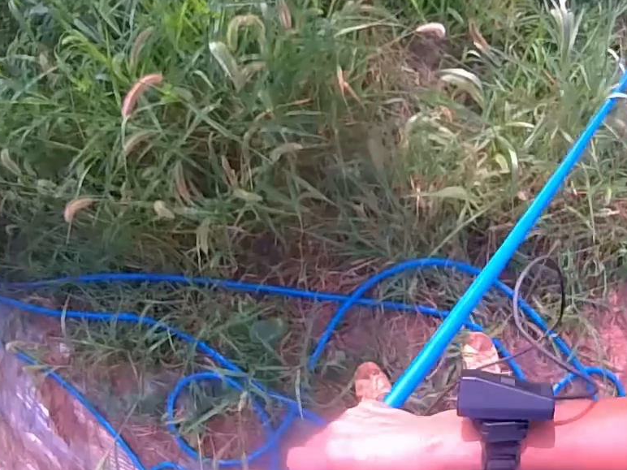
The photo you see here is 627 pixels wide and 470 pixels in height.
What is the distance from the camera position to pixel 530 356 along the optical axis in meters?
1.254

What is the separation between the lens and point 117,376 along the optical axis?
4.888 feet

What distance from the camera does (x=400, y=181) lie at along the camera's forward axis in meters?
1.270

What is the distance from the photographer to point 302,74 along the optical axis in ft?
3.643

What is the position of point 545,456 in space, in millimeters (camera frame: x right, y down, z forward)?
(161, 169, 317)

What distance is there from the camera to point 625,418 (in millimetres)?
303

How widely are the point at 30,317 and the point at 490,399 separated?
1697 mm

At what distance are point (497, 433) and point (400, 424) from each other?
0.079 meters

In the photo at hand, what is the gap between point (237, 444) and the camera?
1.264m

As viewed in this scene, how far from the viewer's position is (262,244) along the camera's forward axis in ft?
4.632

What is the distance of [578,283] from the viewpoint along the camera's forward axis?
1244 millimetres

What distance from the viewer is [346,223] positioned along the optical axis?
4.068 ft

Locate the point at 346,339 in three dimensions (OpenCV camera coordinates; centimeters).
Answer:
(8.2, 27.9, 132.3)

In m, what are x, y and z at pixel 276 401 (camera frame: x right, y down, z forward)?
(-0.114, 0.444, 1.297)
